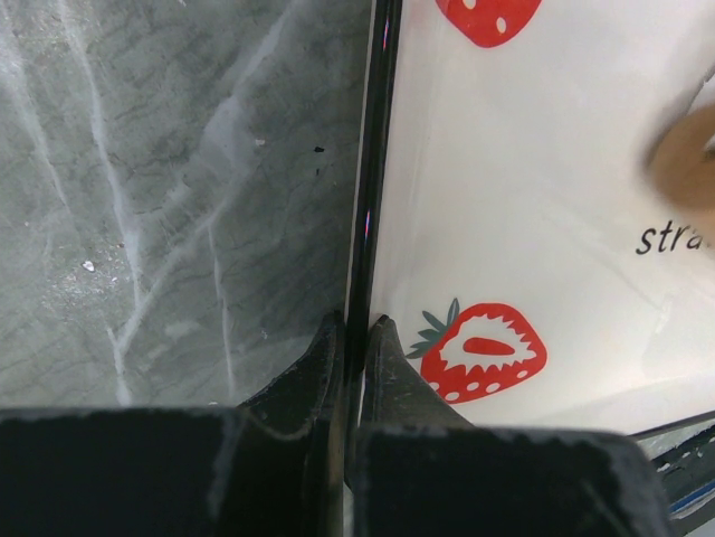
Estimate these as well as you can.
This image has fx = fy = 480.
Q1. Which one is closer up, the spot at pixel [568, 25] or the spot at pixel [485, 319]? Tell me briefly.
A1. The spot at pixel [568, 25] sits closer.

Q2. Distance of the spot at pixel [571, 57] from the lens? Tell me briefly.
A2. The depth is 133 mm.

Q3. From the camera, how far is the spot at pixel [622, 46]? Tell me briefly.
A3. The depth is 135 mm.

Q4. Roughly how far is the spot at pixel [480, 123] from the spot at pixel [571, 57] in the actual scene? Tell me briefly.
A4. About 32 mm, straight-line.

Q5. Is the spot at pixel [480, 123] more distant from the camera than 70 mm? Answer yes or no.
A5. yes

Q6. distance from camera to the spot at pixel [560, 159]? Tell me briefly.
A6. Its depth is about 148 mm.

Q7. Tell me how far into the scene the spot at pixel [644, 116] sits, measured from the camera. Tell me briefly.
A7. Estimated at 149 mm.

